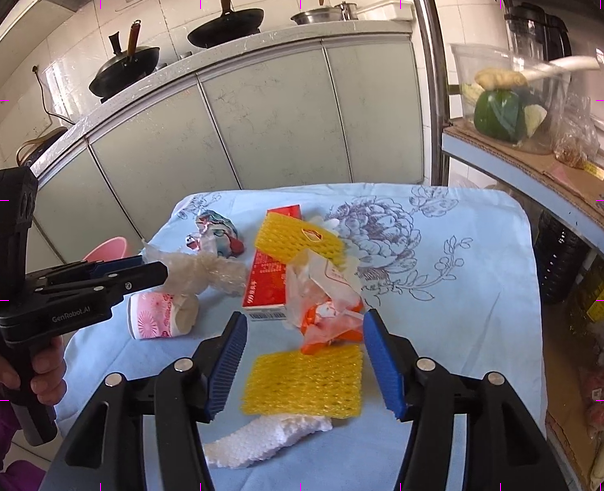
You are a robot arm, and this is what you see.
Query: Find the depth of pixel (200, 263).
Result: 21.4 cm, roughly.
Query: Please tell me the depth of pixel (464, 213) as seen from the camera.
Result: Pixel (464, 213) sits about 22.4 cm away.
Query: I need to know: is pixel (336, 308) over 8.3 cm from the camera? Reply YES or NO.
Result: YES
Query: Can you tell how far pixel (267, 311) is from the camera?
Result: That's 20.5 cm.
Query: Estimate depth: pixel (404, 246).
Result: Around 24.0 cm.
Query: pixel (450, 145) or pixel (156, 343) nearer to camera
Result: Pretty sure it's pixel (156, 343).
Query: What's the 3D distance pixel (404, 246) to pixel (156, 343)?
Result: Looks like 27.4 cm.
